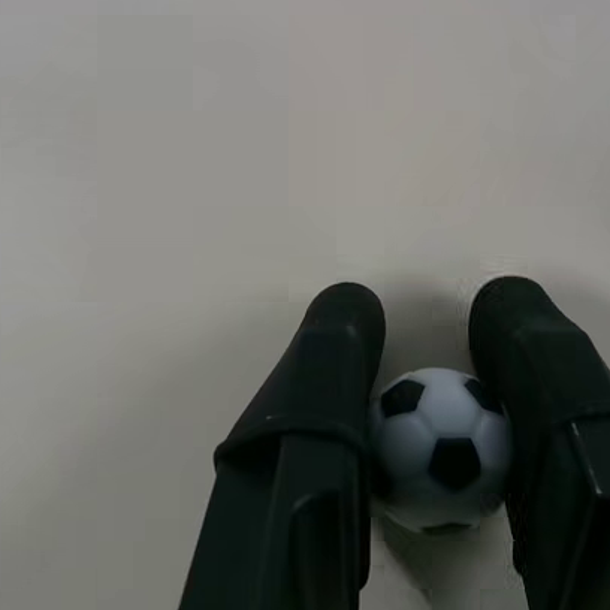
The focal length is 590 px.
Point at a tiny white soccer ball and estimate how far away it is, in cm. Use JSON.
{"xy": [443, 446], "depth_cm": 7.3}
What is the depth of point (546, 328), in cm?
7.5
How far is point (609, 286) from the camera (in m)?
0.103
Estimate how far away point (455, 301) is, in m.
0.104
